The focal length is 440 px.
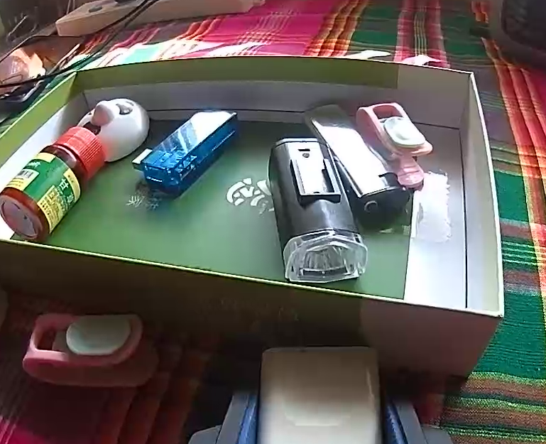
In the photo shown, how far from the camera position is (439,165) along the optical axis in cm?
19.6

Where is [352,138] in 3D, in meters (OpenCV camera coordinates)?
(0.036, -0.039, 0.200)

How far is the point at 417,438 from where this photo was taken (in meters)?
0.080

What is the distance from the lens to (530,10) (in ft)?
0.872

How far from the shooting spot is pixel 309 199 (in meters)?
0.153

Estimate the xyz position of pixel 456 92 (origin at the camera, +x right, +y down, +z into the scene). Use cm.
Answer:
(9.1, -6.9, 20.3)

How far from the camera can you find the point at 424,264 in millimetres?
155

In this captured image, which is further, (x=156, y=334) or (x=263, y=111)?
(x=263, y=111)

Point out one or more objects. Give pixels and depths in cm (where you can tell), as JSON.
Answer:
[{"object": "green tray", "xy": [482, 206]}, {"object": "white plug adapter", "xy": [320, 419], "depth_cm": 9.9}]

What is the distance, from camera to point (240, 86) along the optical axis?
23.8 cm

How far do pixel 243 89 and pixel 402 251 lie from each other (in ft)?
0.435

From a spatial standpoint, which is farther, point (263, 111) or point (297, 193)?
point (263, 111)

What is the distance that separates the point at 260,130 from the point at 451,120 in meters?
0.101

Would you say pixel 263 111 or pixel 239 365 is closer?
pixel 239 365

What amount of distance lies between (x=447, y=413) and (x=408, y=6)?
41.8cm

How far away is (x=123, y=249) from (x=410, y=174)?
128 millimetres

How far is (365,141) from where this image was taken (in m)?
0.197

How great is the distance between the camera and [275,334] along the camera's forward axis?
0.129 metres
